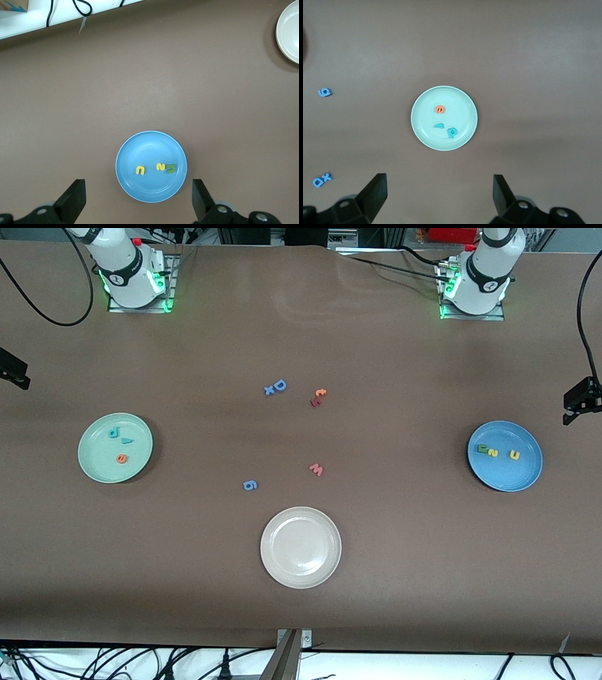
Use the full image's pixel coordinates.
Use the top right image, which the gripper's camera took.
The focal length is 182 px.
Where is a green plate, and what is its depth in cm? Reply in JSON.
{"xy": [425, 133], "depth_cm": 56.6}
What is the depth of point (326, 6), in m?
0.517
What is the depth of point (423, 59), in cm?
54.0
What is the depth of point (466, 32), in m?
0.529
